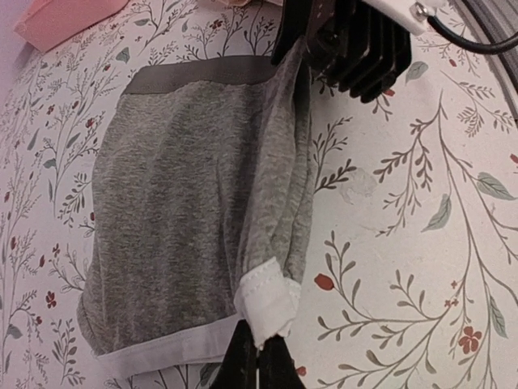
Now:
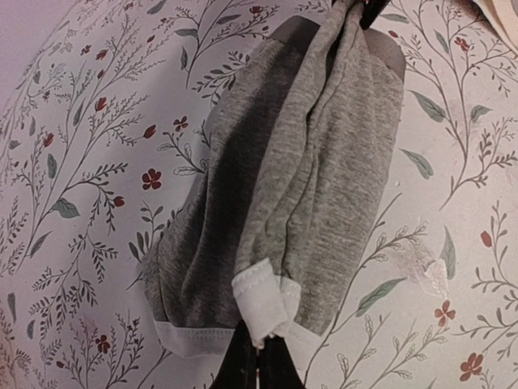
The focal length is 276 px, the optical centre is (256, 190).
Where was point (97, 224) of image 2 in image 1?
[33, 340]
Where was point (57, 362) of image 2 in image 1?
out of view
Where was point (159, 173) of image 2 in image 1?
[53, 293]
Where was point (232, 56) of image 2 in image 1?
[76, 178]
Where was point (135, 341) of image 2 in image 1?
out of view
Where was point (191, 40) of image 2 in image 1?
[52, 171]
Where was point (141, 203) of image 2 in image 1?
[50, 318]
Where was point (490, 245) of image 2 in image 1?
[331, 287]
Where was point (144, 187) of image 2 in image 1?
[48, 306]
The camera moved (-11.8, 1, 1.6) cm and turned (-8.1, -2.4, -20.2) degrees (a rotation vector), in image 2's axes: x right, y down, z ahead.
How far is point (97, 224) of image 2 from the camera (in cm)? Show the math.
In image 1: (33, 340)
Lens distortion: too large to triangulate
Depth ~ 18.4 cm
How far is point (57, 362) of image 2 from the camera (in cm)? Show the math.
In image 1: out of view, so can't triangulate
Depth ~ 16.0 cm
